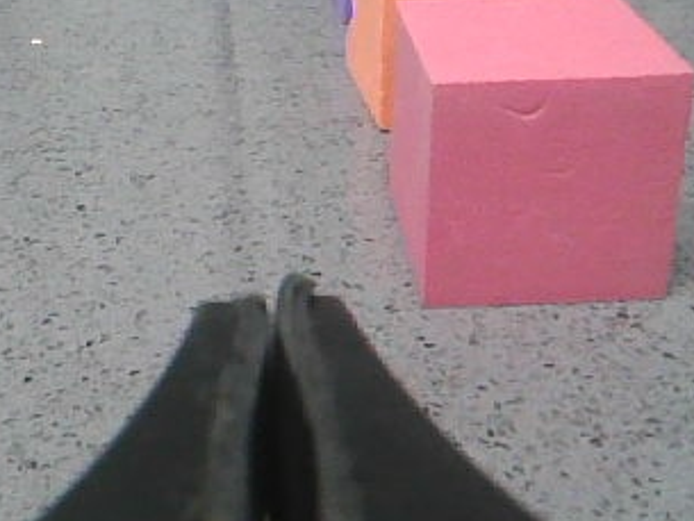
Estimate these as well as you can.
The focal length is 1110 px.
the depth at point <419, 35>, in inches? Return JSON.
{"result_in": 10.8}
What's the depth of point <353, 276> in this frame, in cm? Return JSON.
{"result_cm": 29.0}
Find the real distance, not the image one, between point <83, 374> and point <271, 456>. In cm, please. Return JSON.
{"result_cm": 15.7}
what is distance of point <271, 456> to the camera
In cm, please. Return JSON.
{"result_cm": 10.9}
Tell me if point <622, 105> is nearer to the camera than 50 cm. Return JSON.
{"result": true}
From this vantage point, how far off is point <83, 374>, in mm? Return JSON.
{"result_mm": 257}
